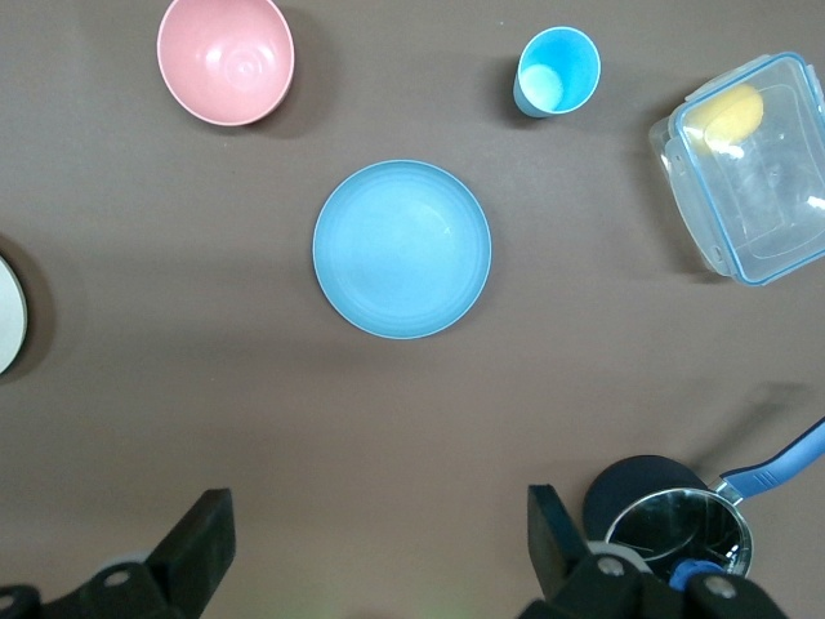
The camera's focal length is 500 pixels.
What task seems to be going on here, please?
Possibly handling or arranging kitchenware

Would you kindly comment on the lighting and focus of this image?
The image is reasonably clear and evenly lit, with soft shadows and some glossy reflections.

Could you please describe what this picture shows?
Several pieces of kitchenware, including a pink bowl, a blue plate, a blue cup, a clear container with a yellow item and a pot with a lid, sit on a grey-brown surface, with dark gripper fingers at the bottom edge.

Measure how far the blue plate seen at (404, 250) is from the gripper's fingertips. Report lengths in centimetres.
roughly 43.3 cm

